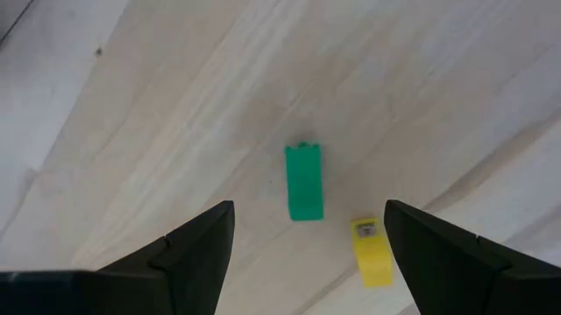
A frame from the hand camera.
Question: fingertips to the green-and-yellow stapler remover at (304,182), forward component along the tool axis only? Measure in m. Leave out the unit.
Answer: 0.032

